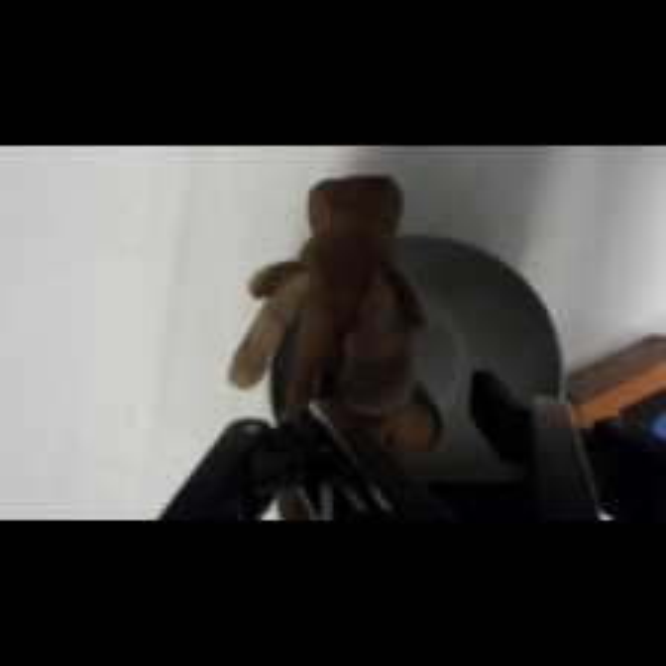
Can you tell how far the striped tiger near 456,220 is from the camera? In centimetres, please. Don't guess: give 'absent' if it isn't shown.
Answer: absent
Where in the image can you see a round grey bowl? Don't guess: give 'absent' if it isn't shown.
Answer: 498,328
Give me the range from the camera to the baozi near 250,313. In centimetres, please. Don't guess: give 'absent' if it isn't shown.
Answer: absent
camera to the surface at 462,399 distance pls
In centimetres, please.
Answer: 26.5 centimetres from the camera.
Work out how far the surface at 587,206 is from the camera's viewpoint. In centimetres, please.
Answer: 26.1 centimetres.
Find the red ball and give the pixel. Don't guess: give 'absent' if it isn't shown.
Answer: absent
